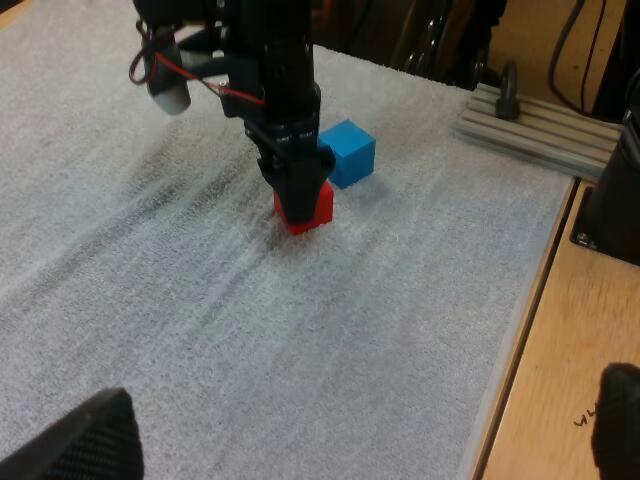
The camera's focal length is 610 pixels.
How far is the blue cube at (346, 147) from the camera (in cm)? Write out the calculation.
Real size ~ 5.2 cm
Opposite edges: (336, 126), (361, 177)
Apparent size = sqrt((361 - 336)**2 + (177 - 126)**2) = 57 px
Depth = focal length * real size / apparent size = 610 * 5.2 / 57 = 55.6 cm
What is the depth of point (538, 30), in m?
1.101
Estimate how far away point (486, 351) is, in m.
0.443
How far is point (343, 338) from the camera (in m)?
0.448
